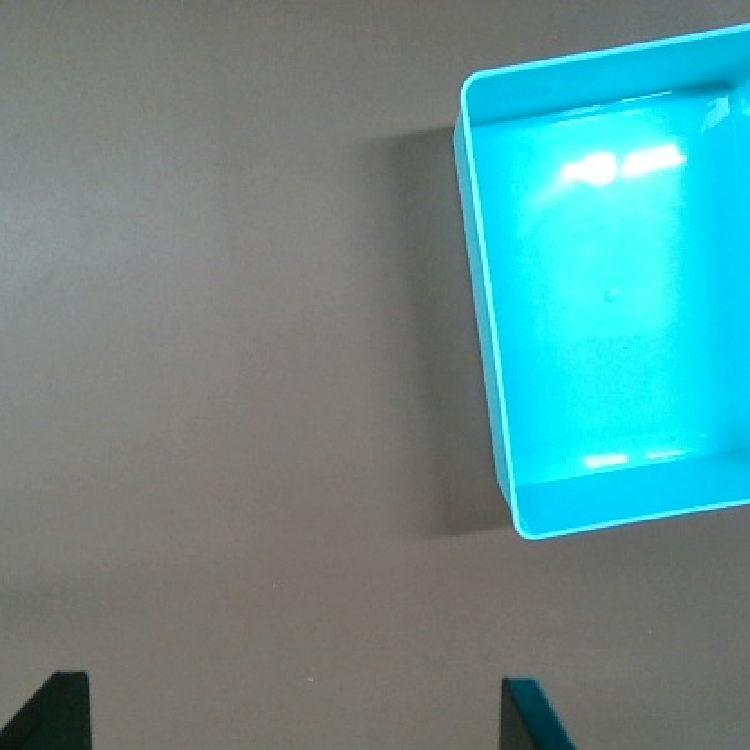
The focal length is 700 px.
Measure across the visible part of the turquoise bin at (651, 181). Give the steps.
Actual span ≈ 32.6 cm
Edge pixels: (637, 45), (698, 509)
Apparent span = √((698 - 637)² + (509 - 45)²) = 468 px
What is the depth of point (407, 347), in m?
0.588
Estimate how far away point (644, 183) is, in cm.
56.5
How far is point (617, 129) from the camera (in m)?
0.557
